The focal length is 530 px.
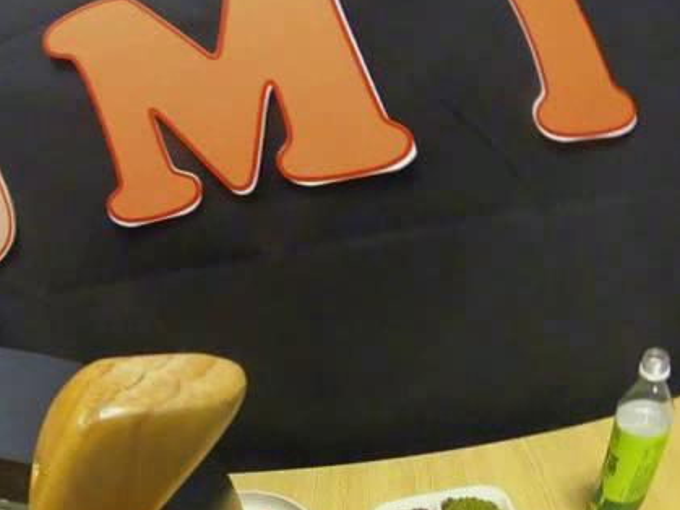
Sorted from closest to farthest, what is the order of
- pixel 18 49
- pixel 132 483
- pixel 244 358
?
pixel 132 483 → pixel 18 49 → pixel 244 358

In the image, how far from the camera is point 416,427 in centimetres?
64.0

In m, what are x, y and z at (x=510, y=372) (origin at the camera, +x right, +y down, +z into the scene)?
(0.230, 0.149, 0.622)

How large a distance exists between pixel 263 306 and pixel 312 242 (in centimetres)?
10.2

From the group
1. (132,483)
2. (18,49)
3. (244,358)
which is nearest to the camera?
(132,483)

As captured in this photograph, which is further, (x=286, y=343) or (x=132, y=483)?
(x=286, y=343)

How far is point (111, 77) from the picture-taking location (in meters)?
0.51

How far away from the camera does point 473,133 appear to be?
22.00 inches

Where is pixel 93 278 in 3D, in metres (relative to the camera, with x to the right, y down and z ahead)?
(-0.302, 0.031, 0.582)

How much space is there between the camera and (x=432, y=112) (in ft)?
1.81

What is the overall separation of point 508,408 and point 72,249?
606 millimetres

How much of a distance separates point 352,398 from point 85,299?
0.37 metres

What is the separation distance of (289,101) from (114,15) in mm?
223

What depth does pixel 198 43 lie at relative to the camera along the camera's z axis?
20.16 inches

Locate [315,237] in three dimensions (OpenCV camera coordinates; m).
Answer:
(-0.027, -0.021, 0.581)

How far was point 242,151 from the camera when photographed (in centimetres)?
54.9

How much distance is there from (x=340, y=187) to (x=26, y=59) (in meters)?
0.39

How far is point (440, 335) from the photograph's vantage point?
2.005 feet

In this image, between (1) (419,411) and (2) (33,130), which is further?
(1) (419,411)

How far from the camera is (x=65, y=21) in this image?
1.581ft

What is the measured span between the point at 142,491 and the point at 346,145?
0.51 metres

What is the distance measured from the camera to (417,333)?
61.1 cm

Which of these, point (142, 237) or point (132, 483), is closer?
point (132, 483)
